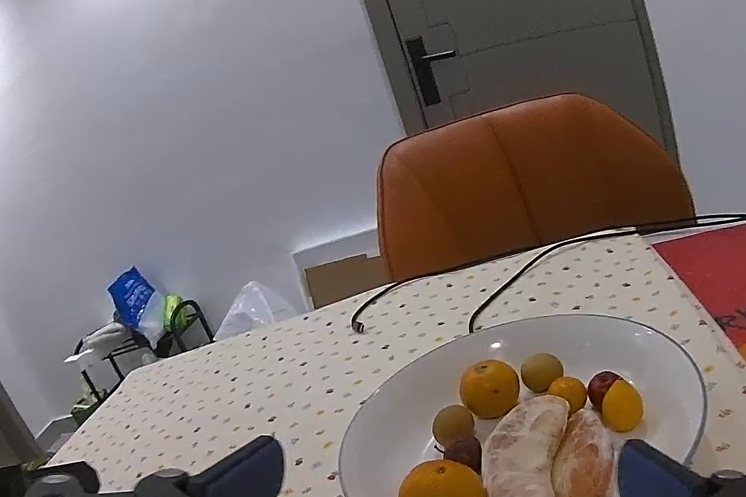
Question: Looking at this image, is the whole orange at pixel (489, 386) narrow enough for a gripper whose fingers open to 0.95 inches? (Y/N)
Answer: N

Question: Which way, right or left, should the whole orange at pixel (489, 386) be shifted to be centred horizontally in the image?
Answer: left

